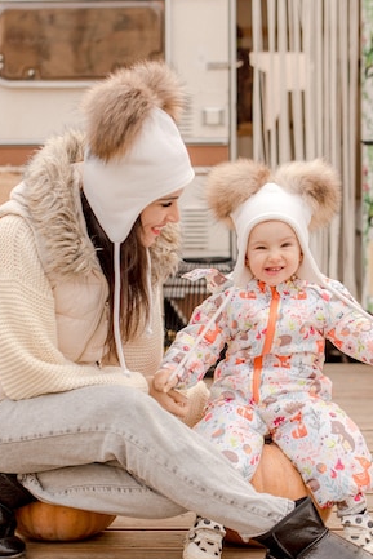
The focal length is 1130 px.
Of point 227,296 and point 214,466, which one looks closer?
point 214,466

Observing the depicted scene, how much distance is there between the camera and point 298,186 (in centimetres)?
309

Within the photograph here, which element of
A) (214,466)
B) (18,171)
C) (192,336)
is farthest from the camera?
(18,171)

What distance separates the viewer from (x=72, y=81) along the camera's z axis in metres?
6.31

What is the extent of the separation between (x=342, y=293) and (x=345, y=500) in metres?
0.59

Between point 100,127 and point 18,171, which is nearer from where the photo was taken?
point 100,127

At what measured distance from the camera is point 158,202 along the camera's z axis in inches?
110

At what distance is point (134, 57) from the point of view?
248 inches

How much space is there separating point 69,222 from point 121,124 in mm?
273

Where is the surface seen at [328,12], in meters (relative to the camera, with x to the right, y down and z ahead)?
(0.82, -1.55, 6.56)

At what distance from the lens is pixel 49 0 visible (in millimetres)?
6274

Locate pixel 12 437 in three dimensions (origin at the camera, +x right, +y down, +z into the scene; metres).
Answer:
(-0.42, 0.38, 2.71)

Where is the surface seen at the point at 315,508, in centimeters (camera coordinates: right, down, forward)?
(31, 55, 269)

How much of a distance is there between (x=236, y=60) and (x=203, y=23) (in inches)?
16.4

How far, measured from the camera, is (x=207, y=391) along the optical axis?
3334 millimetres

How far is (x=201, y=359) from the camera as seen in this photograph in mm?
3074

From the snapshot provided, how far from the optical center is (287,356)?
3087 millimetres

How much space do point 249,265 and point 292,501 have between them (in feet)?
2.43

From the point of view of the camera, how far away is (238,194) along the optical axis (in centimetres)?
309

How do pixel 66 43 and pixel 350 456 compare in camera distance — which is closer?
pixel 350 456

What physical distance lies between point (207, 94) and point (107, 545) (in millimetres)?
3850

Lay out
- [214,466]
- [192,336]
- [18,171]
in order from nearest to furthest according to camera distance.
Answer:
[214,466] < [192,336] < [18,171]

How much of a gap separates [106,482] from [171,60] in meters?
3.93
